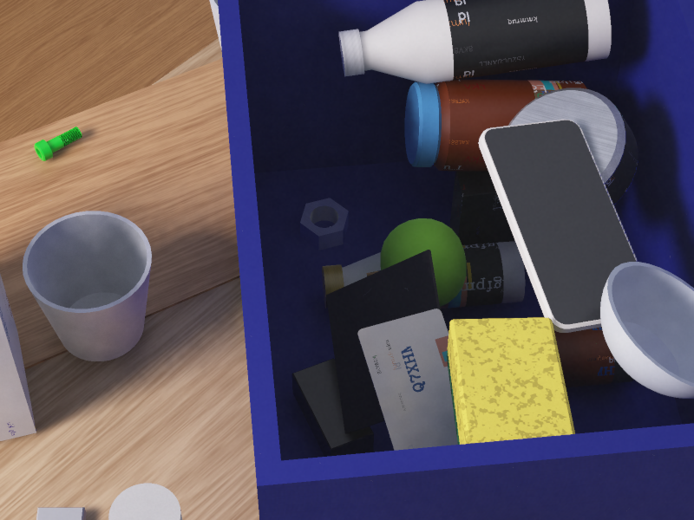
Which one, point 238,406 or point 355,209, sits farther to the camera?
point 355,209

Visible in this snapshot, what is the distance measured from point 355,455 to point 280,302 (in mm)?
334

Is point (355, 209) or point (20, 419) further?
point (355, 209)

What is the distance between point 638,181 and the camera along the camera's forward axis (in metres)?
1.040

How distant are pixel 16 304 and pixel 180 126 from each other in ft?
0.663

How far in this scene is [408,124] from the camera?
100.8 cm

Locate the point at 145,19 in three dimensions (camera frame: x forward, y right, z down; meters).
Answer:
(2.381, -0.328, -0.392)

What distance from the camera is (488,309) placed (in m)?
1.039

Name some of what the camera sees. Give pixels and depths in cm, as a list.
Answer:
- bowl (652, 325): 84.9 cm
- card (412, 379): 88.2 cm

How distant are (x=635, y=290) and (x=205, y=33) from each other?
1.616 metres

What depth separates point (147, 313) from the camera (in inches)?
40.87

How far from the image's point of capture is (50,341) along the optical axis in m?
1.023

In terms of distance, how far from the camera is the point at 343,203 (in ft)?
3.600

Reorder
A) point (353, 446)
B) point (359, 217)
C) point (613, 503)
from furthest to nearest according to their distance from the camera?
point (359, 217), point (353, 446), point (613, 503)

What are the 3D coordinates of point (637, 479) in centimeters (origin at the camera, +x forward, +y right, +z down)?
(74.5, 14.8, 11.2)

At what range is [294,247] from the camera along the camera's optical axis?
3.515 feet

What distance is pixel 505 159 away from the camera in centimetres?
88.8

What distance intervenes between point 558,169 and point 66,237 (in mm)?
341
